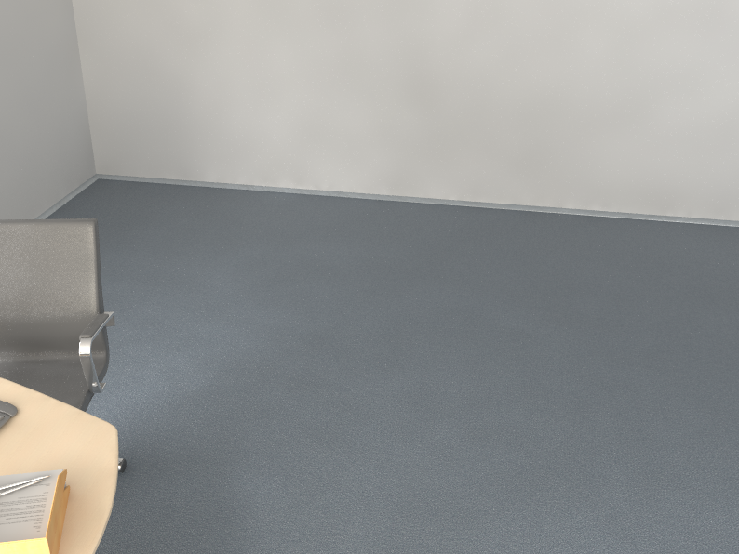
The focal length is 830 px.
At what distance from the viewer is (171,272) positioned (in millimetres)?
5042

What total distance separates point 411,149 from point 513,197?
812 mm

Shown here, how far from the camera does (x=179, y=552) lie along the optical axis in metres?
3.01

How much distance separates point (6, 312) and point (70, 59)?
11.2ft

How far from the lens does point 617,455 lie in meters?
3.58

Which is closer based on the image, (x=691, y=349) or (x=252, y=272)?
(x=691, y=349)

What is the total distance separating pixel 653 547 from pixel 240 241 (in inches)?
129

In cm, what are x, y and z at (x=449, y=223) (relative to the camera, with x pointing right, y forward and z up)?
(55, 579, 37)

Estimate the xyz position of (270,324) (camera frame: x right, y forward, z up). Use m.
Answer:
(-0.54, 4.50, -0.26)

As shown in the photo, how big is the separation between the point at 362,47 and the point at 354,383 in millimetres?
2708

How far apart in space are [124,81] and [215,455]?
364 centimetres

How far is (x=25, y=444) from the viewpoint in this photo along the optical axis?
7.89 feet

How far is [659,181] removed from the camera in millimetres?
5804

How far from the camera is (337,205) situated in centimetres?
605

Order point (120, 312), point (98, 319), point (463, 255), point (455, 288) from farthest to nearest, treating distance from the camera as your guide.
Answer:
1. point (463, 255)
2. point (455, 288)
3. point (120, 312)
4. point (98, 319)

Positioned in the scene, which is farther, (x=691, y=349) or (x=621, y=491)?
(x=691, y=349)

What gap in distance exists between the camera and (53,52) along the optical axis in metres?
5.73

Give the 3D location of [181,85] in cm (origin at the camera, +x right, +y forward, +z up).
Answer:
(-140, 606, 142)

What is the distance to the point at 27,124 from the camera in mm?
5483

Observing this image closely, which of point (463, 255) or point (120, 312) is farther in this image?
point (463, 255)

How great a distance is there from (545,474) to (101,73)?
14.7 feet

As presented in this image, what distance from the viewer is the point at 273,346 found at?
4307 mm

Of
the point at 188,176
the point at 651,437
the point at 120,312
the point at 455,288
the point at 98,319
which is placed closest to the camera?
the point at 98,319
